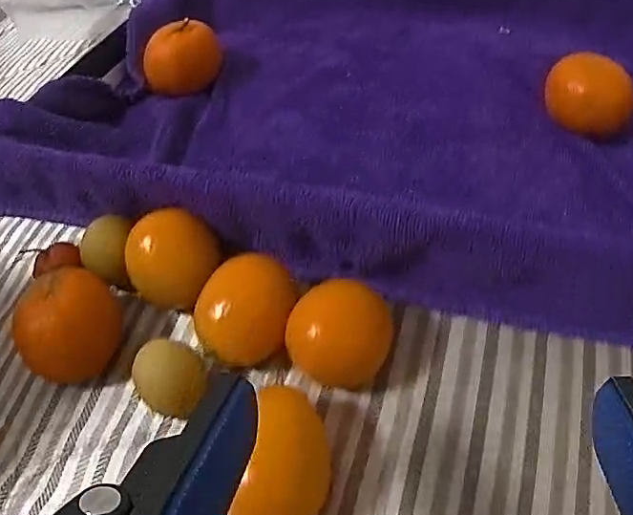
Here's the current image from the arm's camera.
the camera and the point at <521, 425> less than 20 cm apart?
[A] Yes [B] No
[A]
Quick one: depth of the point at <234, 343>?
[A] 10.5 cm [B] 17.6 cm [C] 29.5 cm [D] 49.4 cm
[B]
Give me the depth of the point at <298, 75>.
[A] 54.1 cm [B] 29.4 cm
[B]
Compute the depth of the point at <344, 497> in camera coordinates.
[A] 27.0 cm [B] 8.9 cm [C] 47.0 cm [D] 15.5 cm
[D]
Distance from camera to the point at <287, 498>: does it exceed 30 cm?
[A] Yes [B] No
[B]
